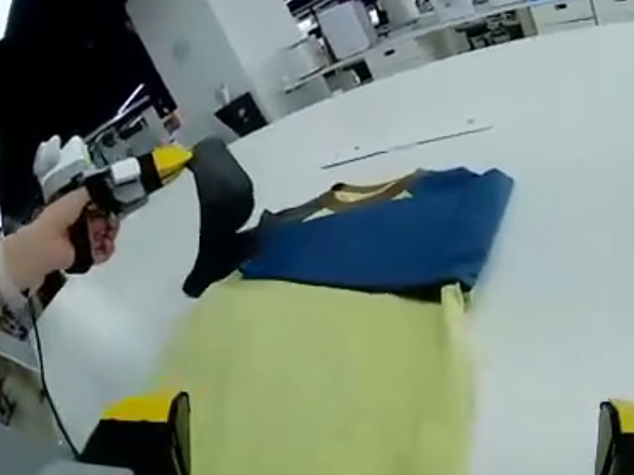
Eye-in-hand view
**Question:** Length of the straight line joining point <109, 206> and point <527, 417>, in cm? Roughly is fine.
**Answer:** 41 cm or so.

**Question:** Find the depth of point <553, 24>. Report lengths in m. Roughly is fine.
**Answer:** 1.50 m, roughly.

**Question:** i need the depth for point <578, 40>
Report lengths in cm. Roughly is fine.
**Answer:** I'd say 57 cm.

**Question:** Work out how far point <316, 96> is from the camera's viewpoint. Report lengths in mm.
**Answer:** 3261 mm, roughly.

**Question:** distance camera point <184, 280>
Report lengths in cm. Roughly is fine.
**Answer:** Close to 53 cm.

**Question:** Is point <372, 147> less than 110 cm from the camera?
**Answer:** Yes

